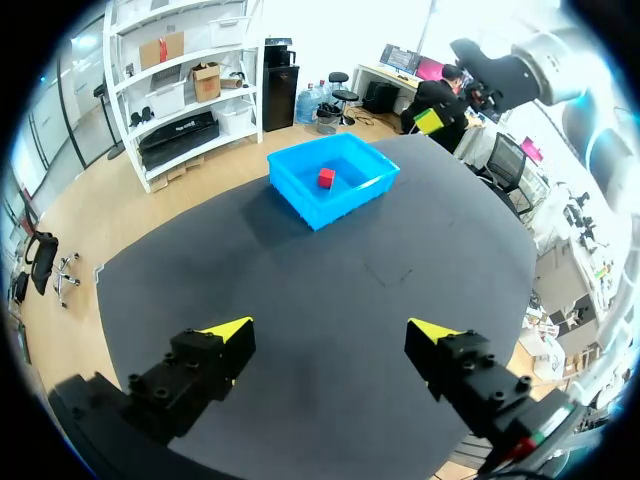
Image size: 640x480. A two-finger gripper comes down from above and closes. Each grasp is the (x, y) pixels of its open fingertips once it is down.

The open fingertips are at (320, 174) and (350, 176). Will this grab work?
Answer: No

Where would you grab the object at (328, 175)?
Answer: [[308, 181], [340, 181]]

